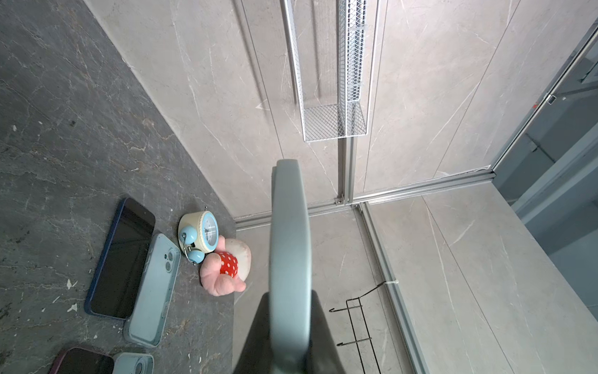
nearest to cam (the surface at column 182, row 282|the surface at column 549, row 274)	The surface at column 182, row 282.
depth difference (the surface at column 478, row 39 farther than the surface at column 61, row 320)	24.6cm.
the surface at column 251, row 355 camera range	6.5cm.
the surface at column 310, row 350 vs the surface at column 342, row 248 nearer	The surface at column 310, row 350.
